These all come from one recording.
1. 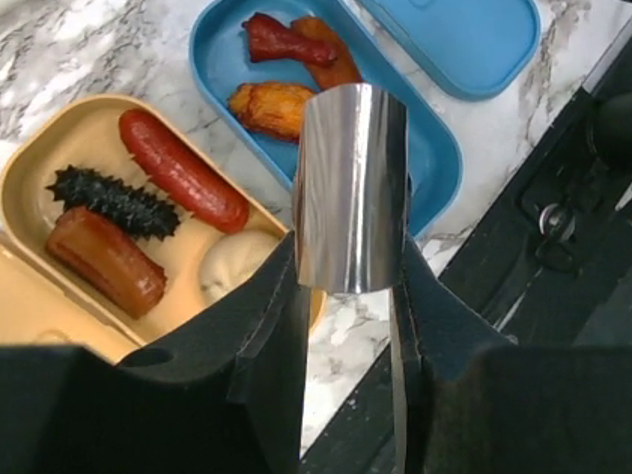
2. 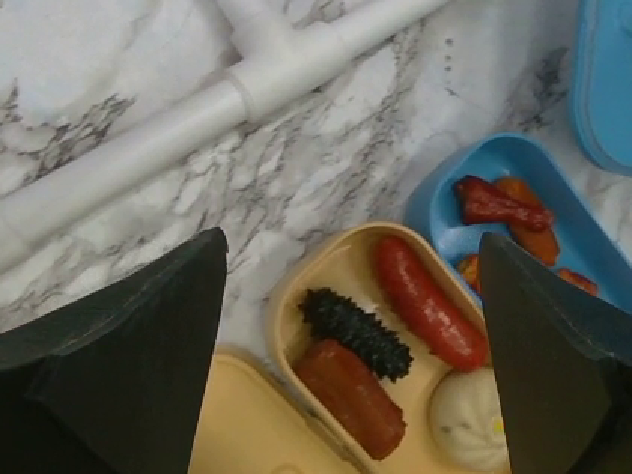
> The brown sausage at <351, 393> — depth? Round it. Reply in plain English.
The camera is 31 centimeters from the brown sausage at <351, 393>.
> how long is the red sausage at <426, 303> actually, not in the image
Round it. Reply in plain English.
It's about 9 centimeters long.
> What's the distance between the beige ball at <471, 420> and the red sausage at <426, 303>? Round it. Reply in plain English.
It comes to 7 centimeters.
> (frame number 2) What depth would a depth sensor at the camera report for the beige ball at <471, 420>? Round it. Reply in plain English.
Its depth is about 33 centimeters.
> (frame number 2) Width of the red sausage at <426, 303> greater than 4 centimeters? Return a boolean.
false
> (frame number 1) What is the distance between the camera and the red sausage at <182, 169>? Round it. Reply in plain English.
Maybe 35 centimeters.
